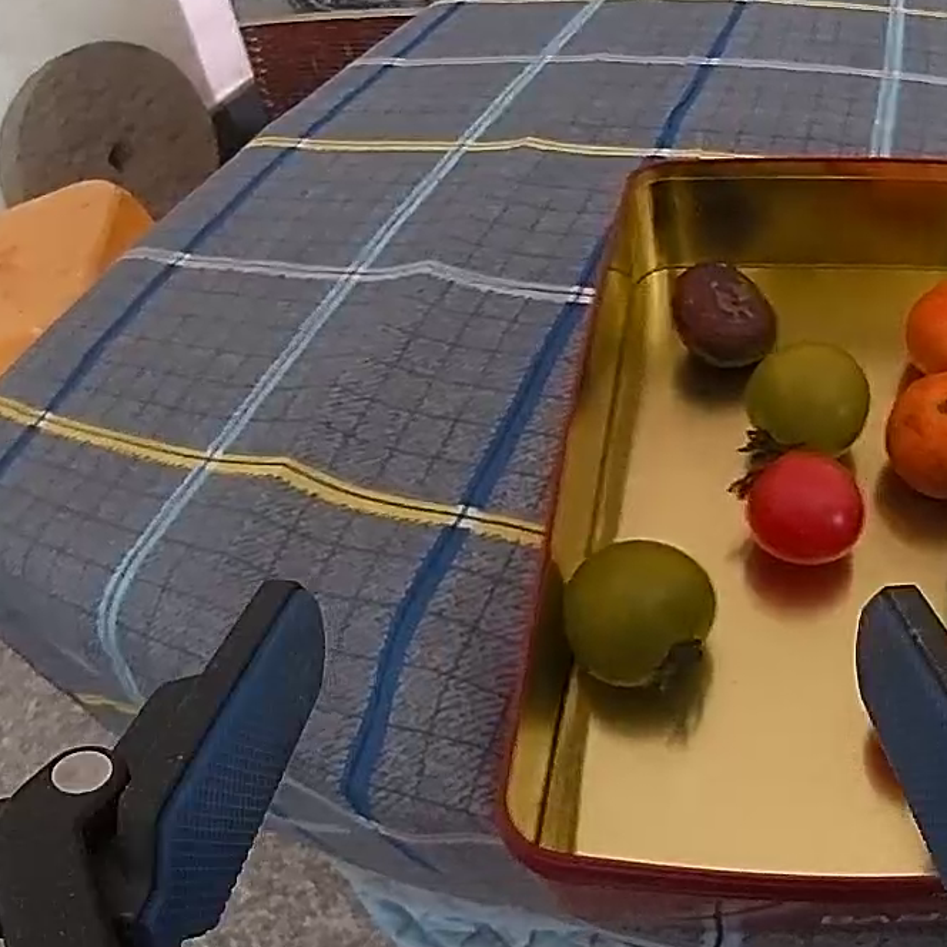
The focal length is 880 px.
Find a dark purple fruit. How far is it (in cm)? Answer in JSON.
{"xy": [726, 315], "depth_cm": 27.8}
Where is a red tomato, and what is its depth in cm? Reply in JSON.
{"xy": [807, 511], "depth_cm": 21.8}
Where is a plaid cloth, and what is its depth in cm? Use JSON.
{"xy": [370, 308], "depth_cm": 34.0}
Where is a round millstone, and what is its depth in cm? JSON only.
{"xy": [106, 123], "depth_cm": 140.5}
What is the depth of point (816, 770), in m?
0.19
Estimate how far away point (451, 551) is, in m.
0.25
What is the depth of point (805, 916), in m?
0.14
